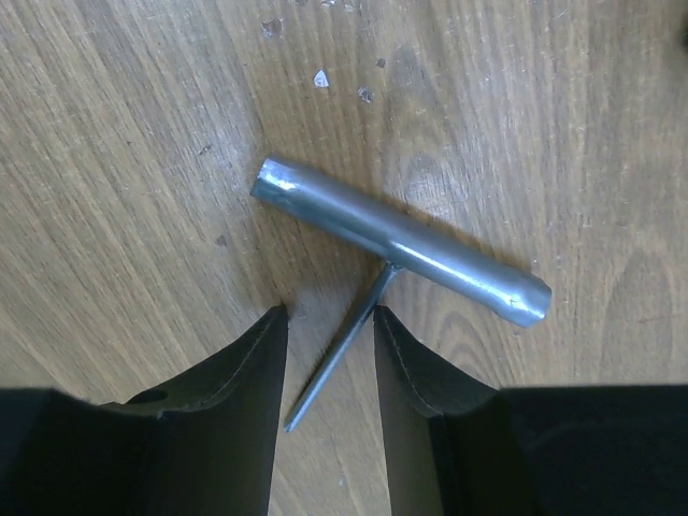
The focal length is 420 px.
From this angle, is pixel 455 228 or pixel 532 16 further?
pixel 455 228

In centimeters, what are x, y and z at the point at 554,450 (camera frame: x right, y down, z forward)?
(1.5, 1.4, 3.1)

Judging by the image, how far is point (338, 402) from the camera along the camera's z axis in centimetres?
17.5

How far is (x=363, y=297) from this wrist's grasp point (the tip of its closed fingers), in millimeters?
14

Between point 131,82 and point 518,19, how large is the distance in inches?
4.23

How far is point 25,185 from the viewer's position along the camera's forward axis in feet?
0.42

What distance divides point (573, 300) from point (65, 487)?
0.530 ft

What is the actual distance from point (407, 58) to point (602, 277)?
0.10 meters

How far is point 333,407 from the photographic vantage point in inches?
6.95

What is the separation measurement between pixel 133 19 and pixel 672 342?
21.8cm

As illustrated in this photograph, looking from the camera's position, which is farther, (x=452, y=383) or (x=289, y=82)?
(x=289, y=82)

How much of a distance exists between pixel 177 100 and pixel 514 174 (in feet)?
0.34

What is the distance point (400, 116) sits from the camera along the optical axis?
0.12m

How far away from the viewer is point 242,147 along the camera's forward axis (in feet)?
0.41

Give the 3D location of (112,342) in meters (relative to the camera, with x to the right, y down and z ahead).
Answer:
(-0.088, 0.031, 0.157)

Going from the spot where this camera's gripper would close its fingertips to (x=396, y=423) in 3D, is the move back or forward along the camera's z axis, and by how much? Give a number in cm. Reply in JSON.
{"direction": "back", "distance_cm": 6.6}

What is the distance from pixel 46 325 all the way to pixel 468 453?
0.16 metres

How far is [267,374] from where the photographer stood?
0.11 m

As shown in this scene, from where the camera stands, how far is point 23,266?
0.461 ft

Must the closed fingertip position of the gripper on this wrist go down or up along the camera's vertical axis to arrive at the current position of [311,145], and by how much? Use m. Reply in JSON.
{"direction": "up", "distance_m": 0.054}

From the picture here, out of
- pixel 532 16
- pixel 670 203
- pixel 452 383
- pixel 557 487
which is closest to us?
pixel 557 487

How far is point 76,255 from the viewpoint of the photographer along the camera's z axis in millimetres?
140

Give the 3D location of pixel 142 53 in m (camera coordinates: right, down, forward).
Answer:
(-0.055, -0.056, 0.113)

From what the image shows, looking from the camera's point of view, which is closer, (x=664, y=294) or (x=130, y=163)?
(x=130, y=163)

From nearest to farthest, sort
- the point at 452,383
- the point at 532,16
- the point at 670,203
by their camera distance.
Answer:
the point at 452,383 < the point at 532,16 < the point at 670,203

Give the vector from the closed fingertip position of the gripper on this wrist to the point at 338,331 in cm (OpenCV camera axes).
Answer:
(0.3, 0.7, 0.9)

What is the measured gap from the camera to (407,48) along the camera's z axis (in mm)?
115
